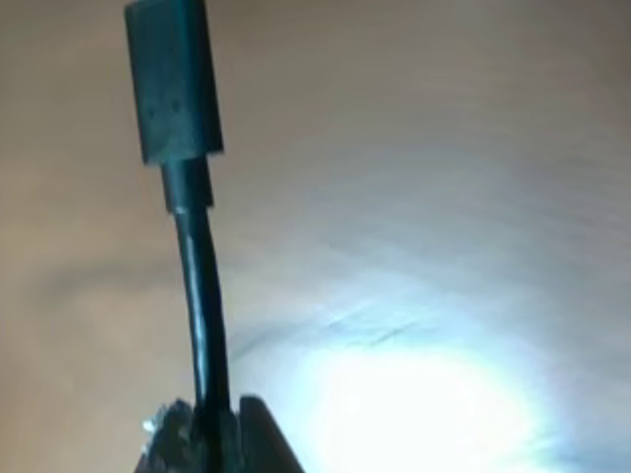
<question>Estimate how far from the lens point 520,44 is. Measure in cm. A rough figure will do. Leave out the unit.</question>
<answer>21</answer>
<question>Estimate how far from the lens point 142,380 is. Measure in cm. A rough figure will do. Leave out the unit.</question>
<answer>28</answer>
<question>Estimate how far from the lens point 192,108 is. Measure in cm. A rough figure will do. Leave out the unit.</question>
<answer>7</answer>
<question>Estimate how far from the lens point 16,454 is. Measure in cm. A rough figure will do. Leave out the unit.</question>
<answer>32</answer>
